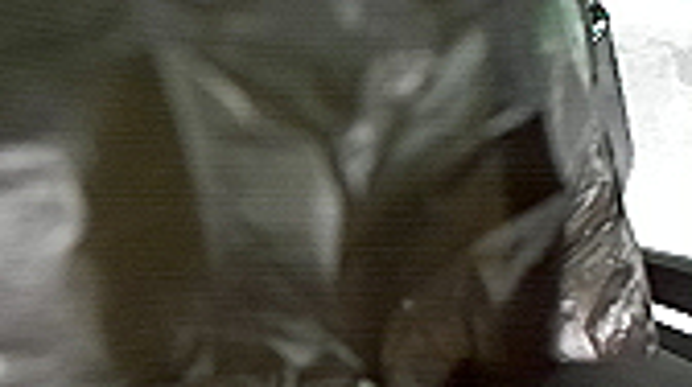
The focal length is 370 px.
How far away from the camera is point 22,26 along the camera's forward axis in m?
0.10

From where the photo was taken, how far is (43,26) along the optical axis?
0.325 ft

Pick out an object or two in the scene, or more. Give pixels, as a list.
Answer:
- trash bag (273, 207)
